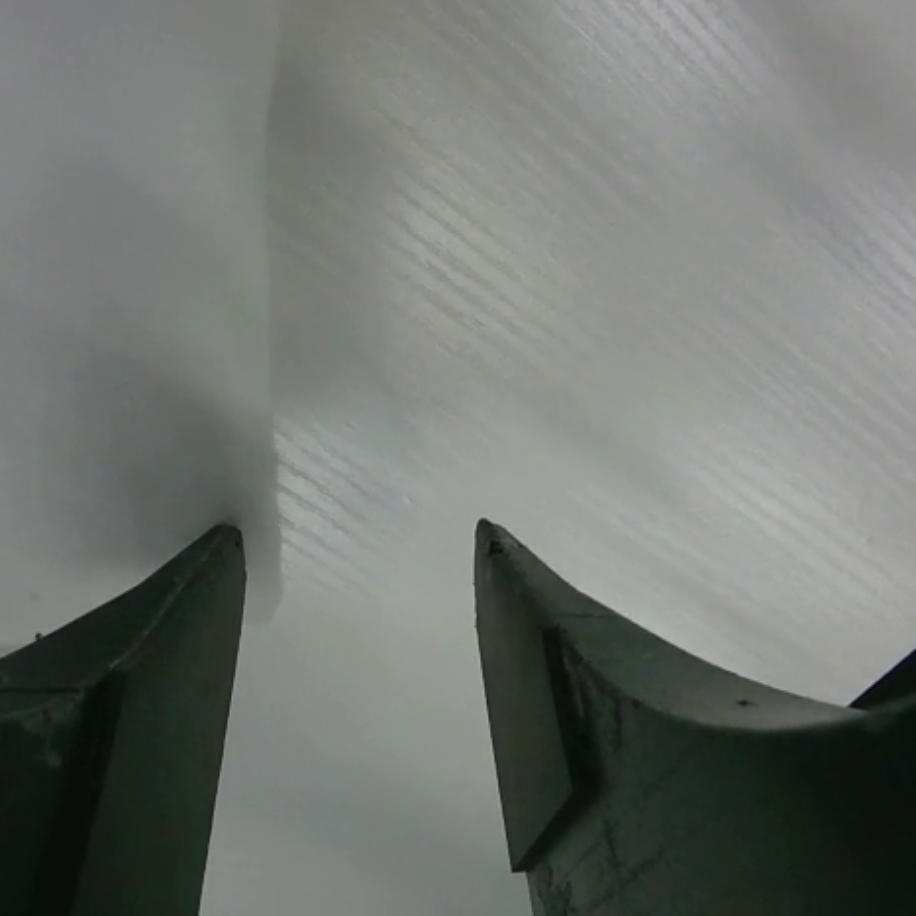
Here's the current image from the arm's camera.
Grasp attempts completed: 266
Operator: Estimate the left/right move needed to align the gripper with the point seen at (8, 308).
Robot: 68 millimetres to the left.
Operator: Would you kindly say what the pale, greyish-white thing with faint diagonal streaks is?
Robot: It is a smooth, pale surface with a slight sheen, though its exact material is unclear.
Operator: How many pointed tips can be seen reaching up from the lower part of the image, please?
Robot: Two tips.
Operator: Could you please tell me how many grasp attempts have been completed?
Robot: 266 grasp attempts.
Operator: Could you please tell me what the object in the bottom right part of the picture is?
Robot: It is one of the gripper's fingers.
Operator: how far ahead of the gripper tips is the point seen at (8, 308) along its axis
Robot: 33 millimetres.
